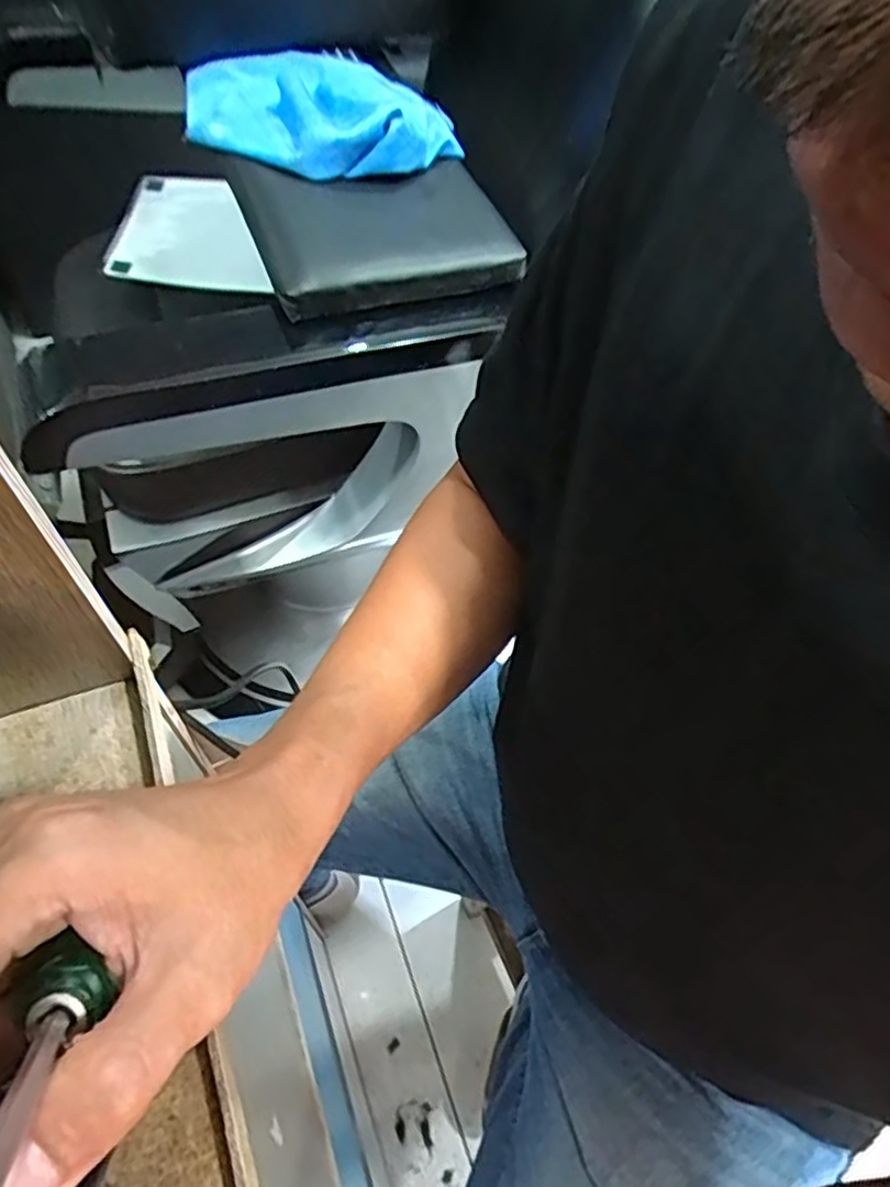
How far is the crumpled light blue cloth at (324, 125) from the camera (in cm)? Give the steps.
Edge pixels: (185, 121), (452, 121)
Actual span ~ 25.3 cm
Span in pixels = 452 - 185 = 267 px
Focal length ~ 740 px
Depth = focal length * actual span / span in pixels = 740 * 25.3 / 267 = 70.1 cm
